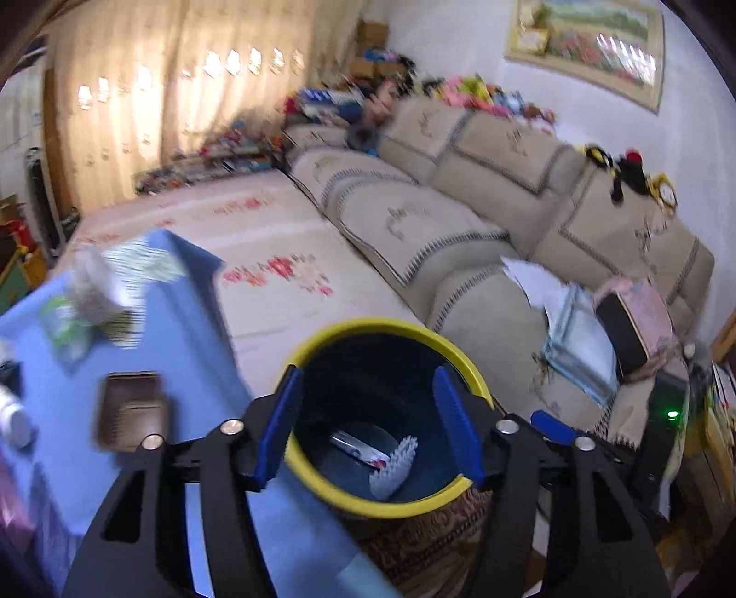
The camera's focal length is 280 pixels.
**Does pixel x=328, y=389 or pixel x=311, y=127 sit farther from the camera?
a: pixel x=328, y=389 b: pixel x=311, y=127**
b

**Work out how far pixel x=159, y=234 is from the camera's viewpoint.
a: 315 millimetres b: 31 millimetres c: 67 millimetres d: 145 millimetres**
a

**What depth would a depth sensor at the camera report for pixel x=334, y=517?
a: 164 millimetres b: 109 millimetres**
a

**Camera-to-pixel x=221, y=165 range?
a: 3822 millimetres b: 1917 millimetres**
b

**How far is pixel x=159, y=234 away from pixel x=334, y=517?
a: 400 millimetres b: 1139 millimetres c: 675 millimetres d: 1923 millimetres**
a

